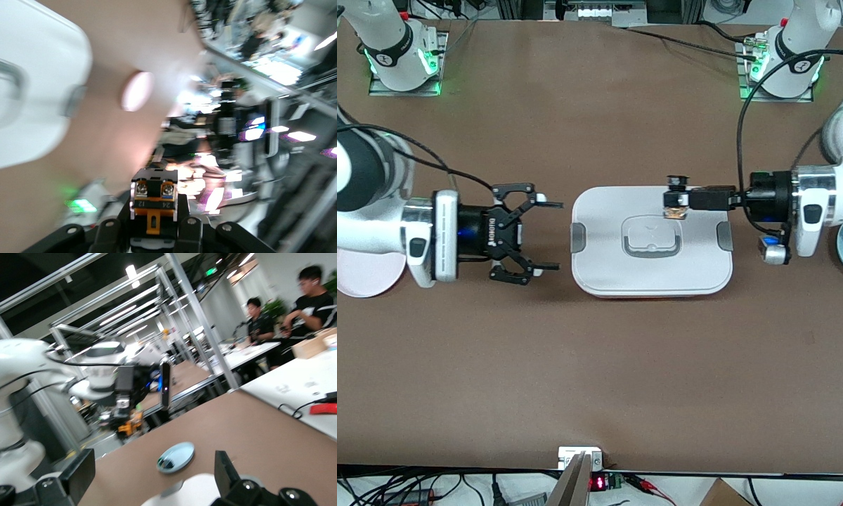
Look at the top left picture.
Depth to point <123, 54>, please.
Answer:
685 mm.
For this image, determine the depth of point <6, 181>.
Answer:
526 mm.
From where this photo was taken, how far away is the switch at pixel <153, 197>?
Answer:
127 mm.
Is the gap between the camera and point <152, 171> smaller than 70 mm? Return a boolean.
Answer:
False
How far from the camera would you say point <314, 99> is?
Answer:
1140 mm.
